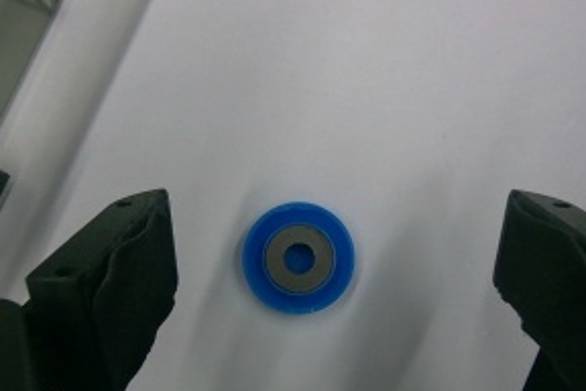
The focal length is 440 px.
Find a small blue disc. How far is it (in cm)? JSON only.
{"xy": [300, 249], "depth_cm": 11.9}
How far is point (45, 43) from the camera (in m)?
0.122
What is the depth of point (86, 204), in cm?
12.1
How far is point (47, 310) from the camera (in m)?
0.065
